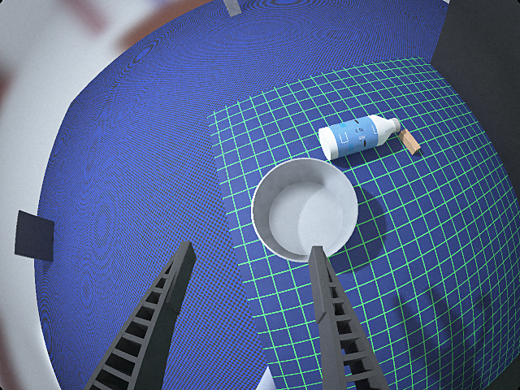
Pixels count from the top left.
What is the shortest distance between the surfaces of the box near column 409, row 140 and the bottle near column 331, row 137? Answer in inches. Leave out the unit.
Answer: 0.4
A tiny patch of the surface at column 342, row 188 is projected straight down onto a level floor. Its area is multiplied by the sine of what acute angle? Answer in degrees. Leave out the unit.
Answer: 6
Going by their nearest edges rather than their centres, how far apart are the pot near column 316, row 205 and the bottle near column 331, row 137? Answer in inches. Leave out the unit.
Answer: 1.4
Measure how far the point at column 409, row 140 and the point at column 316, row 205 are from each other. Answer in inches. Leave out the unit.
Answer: 9.6
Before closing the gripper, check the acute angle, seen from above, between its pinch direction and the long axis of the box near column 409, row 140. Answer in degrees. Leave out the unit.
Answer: 65
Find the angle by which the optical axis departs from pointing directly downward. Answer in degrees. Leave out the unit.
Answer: 23
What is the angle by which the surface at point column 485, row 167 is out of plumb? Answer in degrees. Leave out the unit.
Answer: 90
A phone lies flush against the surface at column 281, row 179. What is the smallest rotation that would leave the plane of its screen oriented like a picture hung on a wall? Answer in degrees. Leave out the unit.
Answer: 7
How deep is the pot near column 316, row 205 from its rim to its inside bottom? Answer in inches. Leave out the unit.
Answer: 2.9
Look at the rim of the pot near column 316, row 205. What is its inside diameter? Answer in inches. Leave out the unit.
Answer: 6.0
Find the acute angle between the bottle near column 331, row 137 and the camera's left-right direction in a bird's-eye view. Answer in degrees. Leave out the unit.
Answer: 13
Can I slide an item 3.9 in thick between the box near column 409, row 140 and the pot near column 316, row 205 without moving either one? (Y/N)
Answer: Y.
